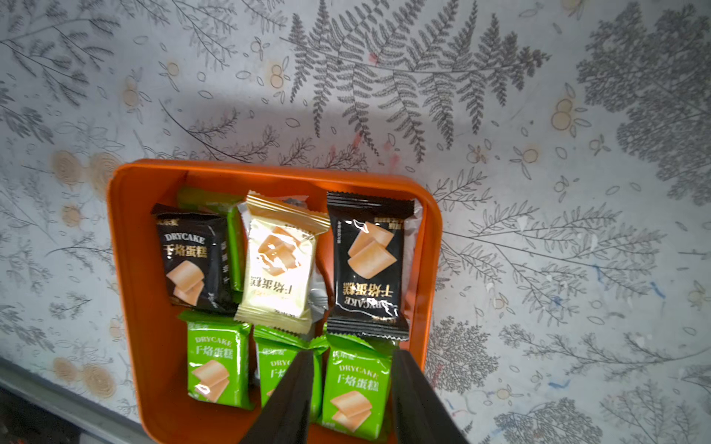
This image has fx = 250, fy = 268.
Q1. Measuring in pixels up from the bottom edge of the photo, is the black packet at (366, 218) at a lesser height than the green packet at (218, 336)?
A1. No

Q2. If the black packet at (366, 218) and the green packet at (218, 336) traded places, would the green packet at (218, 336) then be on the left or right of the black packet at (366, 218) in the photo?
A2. Right

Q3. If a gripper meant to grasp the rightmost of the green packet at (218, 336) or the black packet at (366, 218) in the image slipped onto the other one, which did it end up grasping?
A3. The green packet

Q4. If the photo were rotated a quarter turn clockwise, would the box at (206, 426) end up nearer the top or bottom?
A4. Top

